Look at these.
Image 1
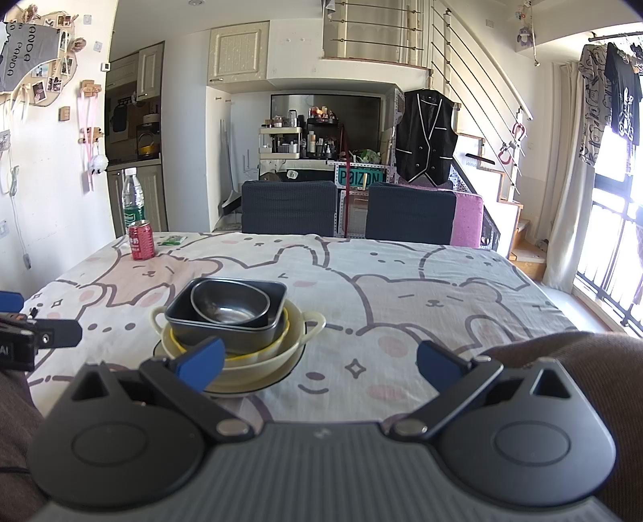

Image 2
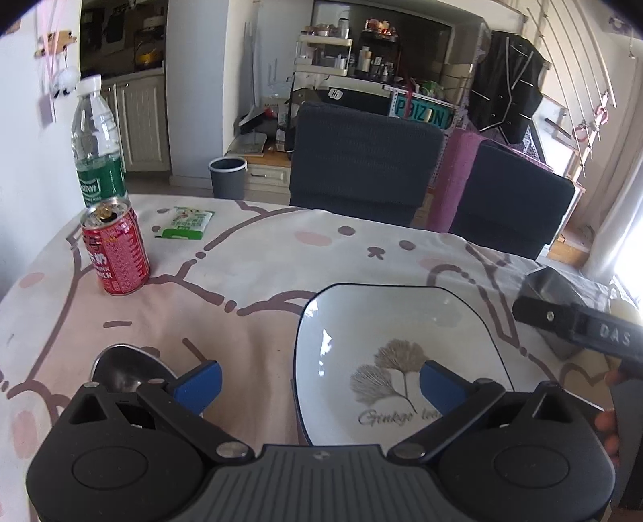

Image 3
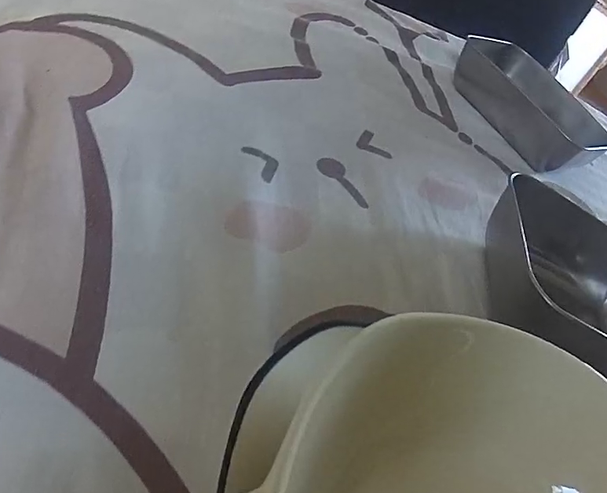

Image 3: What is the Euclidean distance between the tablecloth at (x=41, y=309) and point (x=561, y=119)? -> 48 cm
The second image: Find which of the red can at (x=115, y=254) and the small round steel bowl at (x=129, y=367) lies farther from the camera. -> the red can
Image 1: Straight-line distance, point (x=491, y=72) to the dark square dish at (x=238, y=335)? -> 265 cm
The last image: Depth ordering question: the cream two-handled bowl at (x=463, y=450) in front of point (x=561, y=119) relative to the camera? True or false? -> true
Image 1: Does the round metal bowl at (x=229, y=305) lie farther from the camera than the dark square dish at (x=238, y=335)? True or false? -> true
